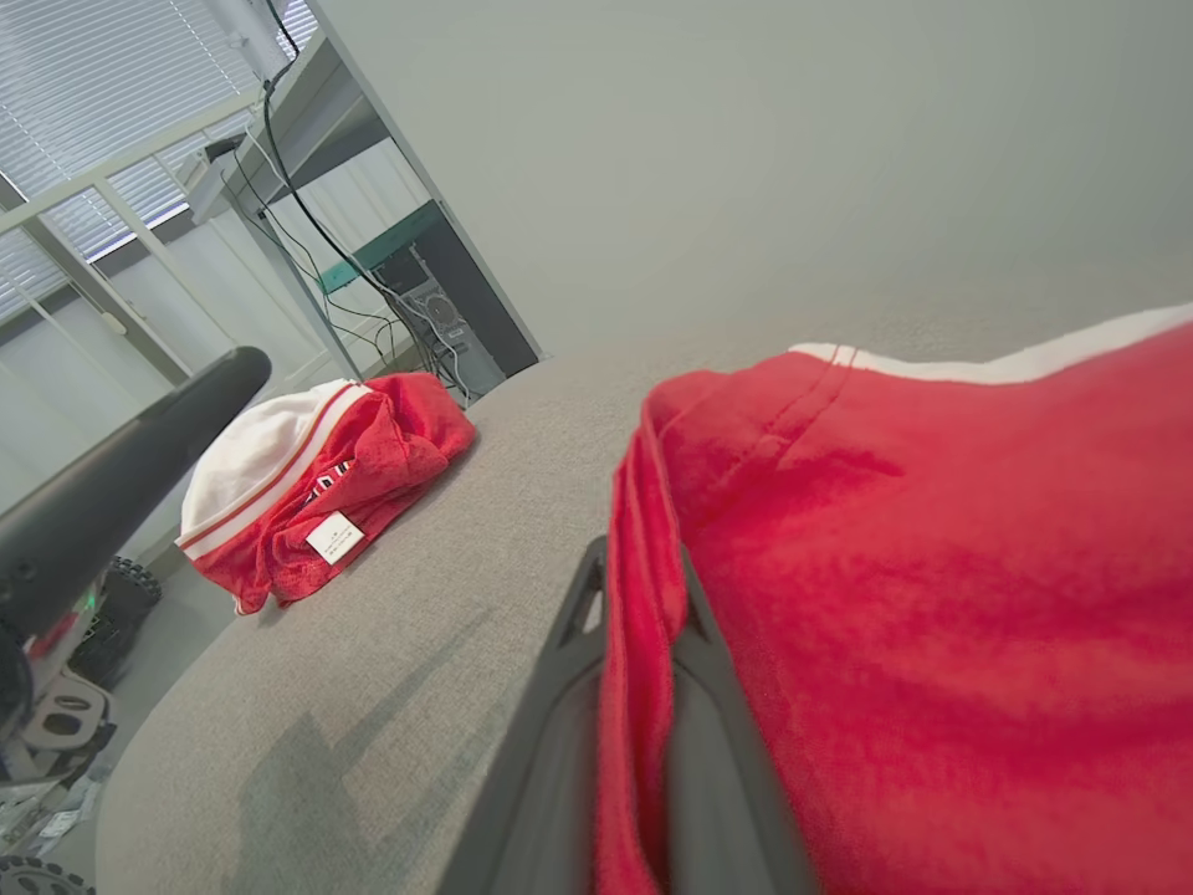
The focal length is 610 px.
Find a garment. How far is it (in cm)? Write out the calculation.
Pixel: (336, 449)
Edge pixels: (202, 572), (424, 373)
Size in pixels = sqrt((424 - 202)**2 + (572 - 373)**2) = 298 px
Actual size ~ 18.9 cm
Distance = focal length * actual size / size in pixels = 610 * 18.9 / 298 = 38.7 cm
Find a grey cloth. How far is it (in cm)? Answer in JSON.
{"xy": [308, 756], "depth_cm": 25.5}
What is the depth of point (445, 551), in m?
0.33
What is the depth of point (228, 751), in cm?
30.0
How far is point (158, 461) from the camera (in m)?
0.18
